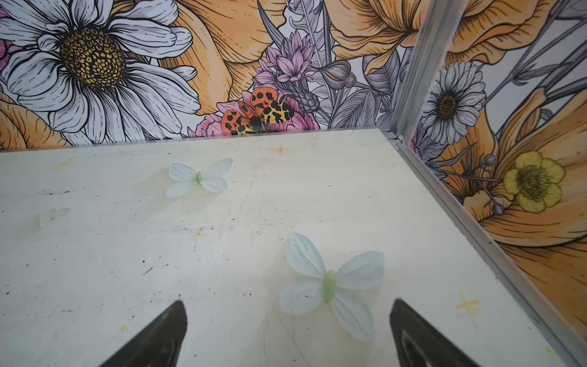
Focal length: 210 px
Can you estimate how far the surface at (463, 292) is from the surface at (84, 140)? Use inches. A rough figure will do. That's roughly 26 inches.
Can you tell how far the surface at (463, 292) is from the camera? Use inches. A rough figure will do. Depth: 8 inches.
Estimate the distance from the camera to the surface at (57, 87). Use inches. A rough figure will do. I'd say 14 inches.
